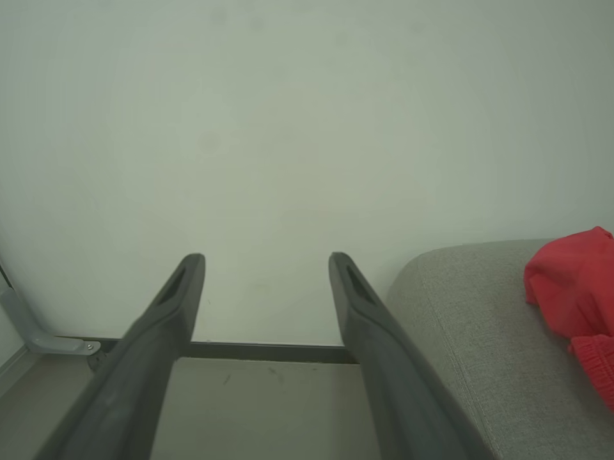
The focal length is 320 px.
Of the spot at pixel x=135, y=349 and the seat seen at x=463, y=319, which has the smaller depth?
spot at pixel x=135, y=349

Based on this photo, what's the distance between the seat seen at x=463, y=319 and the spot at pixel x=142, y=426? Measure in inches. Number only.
13.9

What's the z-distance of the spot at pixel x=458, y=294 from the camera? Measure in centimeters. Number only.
38.0

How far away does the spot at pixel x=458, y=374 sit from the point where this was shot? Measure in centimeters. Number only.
29.7

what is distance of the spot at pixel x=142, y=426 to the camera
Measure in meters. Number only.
0.060

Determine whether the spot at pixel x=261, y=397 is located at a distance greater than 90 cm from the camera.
no

